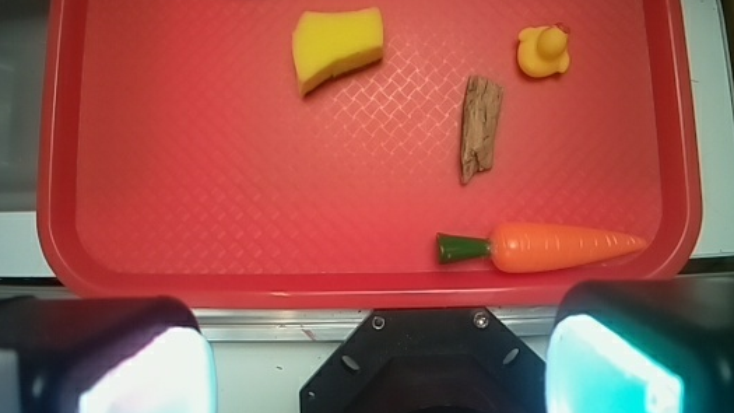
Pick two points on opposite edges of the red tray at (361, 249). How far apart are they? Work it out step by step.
Real size ≈ 41.1 cm
Opposite edges: (47, 77), (685, 70)
Size in pixels = √((685 − 47)² + (77 − 70)²) = 638 px
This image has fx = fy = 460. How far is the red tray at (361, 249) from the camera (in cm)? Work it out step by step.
Depth = focal length × real size / size in pixels = 460 × 41.1 / 638 = 29.6 cm
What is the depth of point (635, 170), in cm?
28.8
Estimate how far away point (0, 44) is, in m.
0.312
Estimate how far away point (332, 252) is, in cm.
28.7
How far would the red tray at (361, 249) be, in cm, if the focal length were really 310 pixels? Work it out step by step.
Depth = focal length × real size / size in pixels = 310 × 41.1 / 638 = 20.0 cm
